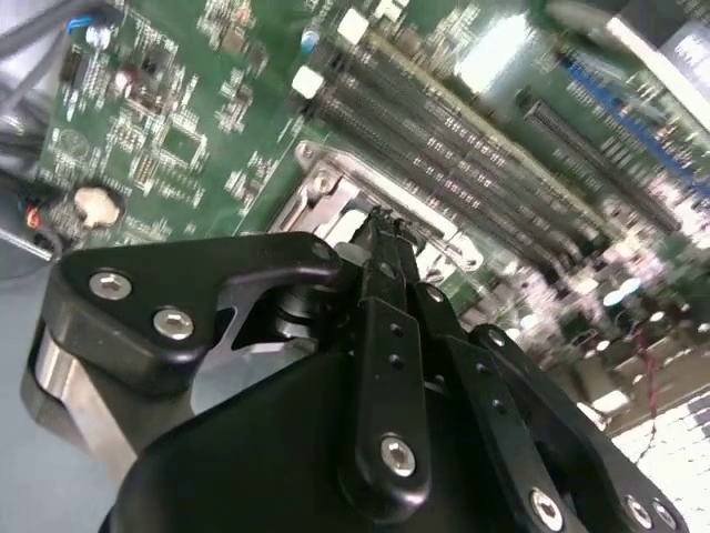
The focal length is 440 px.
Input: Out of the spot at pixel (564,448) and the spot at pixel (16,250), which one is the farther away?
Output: the spot at pixel (16,250)
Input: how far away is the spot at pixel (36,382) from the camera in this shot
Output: 76 mm
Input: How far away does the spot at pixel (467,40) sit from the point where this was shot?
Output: 157 mm
